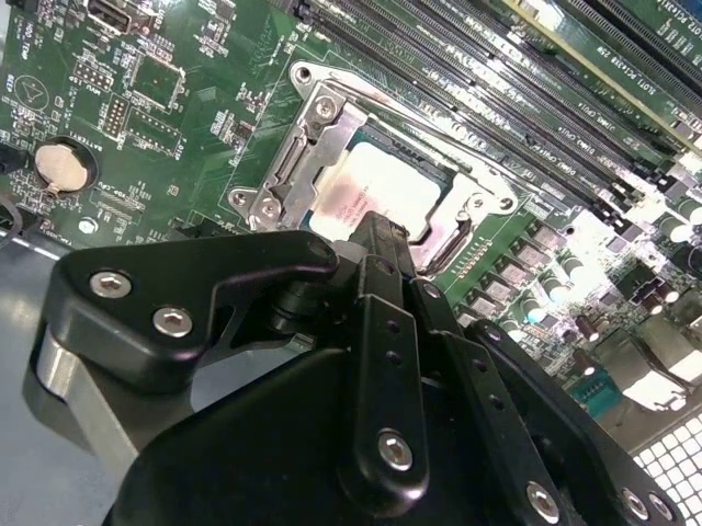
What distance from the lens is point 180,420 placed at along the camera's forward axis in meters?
0.067

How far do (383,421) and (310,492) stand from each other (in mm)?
15

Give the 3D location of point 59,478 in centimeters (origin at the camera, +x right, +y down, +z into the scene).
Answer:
(-17.1, 12.9, 25.4)

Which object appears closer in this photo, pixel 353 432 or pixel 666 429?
pixel 353 432

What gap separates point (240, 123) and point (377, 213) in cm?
6.4

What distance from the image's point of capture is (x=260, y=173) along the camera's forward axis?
0.581ft

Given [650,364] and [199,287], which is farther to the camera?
[650,364]

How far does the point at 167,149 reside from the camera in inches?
6.80

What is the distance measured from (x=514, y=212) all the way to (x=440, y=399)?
117 millimetres

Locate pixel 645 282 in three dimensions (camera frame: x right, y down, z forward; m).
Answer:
(0.128, 0.009, 0.186)

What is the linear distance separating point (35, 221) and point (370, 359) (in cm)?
18.3

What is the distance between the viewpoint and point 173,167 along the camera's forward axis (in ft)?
0.578

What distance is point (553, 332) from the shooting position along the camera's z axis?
215 mm

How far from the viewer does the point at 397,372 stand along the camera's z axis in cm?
7.9

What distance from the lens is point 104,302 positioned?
6.7cm

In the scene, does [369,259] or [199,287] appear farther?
[369,259]

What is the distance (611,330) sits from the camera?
0.699ft
